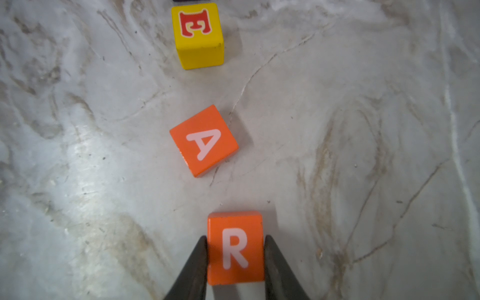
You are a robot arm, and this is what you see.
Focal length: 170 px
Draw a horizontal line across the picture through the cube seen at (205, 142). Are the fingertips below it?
Yes.
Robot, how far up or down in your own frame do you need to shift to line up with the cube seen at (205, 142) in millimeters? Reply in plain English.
Target offset 49 mm up.
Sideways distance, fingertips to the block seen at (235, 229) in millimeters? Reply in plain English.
That's 1 mm to the left.
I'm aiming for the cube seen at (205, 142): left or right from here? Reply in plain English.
The cube seen at (205, 142)? left.
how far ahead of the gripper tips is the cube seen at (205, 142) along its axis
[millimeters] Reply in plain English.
22 mm from the fingertips.
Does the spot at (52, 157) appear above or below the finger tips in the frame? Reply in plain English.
The spot at (52, 157) appears above the finger tips in the frame.
